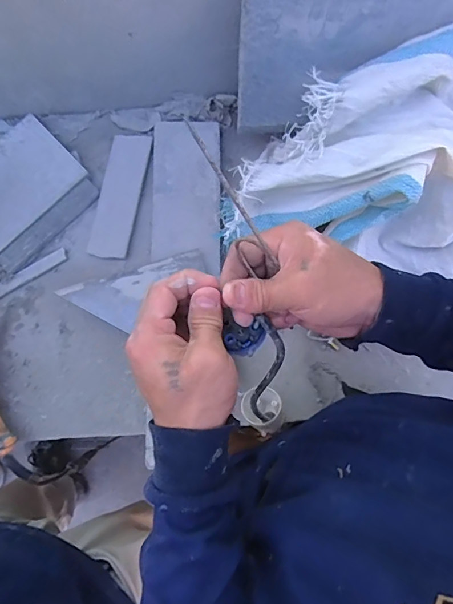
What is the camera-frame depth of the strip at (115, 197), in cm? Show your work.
Opposite edges: (135, 135), (105, 258)
Physical span across the line of sight ≈ 17.9 cm
Span in pixels = sqrt((135 - 105)^2 + (258 - 135)^2) = 127 px
Focal length ≈ 430 px
Depth = focal length * physical span / span in pixels = 430 * 17.9 / 127 = 60.6 cm
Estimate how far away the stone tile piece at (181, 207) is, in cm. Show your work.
Opposite edges: (211, 122), (211, 273)
Physical span across the line of sight ≈ 21.2 cm
Span in pixels = 273 - 122 = 151 px
Depth = focal length * physical span / span in pixels = 430 * 21.2 / 151 = 60.4 cm
